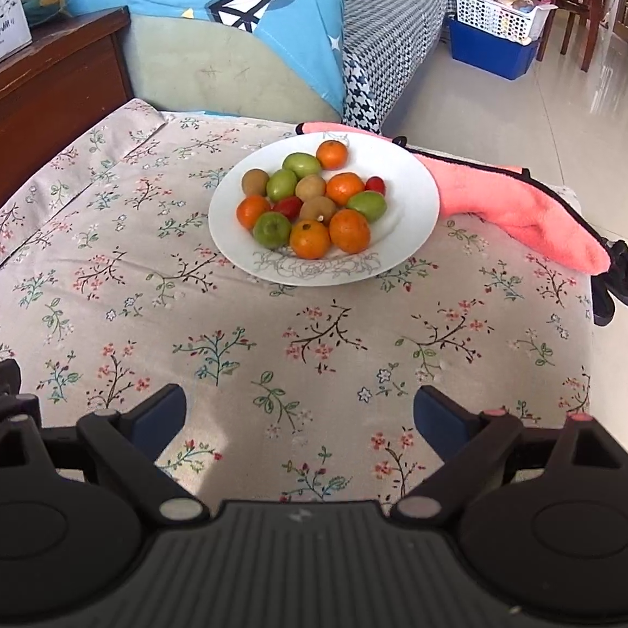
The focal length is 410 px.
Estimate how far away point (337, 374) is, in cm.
26.7
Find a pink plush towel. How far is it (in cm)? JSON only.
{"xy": [511, 200], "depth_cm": 32.6}
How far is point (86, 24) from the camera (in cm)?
37.8
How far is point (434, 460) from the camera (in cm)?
22.7
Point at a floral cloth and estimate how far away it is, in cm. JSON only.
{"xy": [98, 279], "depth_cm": 33.0}
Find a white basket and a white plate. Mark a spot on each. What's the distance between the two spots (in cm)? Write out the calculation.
White basket: at (484, 14), depth ≈ 127.5 cm
White plate: at (402, 230), depth ≈ 32.7 cm
Offset in the image plane ≈ 133.7 cm
Depth offset = 127.5 − 32.7 = 94.8 cm
Total distance = √(offset in the image plane² + depth offset²) = √(133.7² + 94.8²) = 163.9 cm
